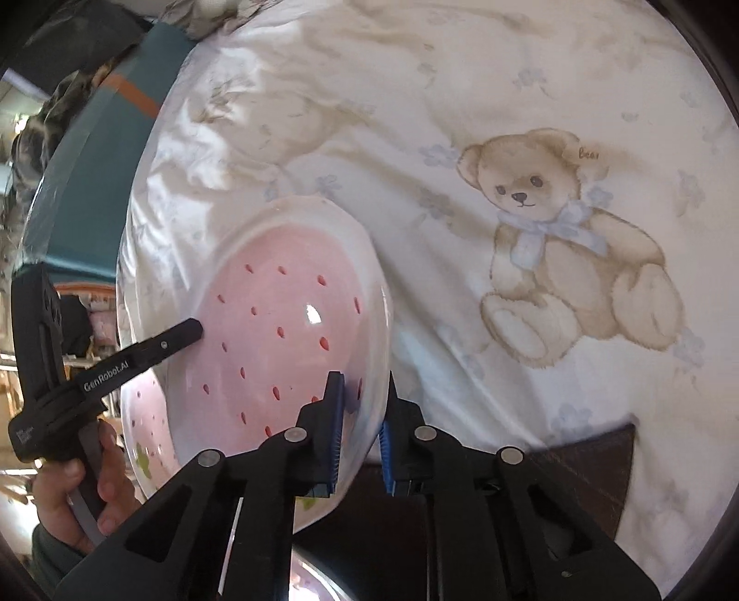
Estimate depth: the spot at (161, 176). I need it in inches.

11.7in or so.

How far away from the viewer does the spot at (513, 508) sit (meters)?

Maybe 0.047m.

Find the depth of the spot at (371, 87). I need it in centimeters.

Somewhere near 16.3cm.

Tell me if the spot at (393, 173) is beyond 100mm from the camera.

yes

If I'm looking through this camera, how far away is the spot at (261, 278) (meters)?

It's roughly 0.176m from the lens.

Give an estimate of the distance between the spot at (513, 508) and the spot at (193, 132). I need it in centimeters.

approx 44.4cm

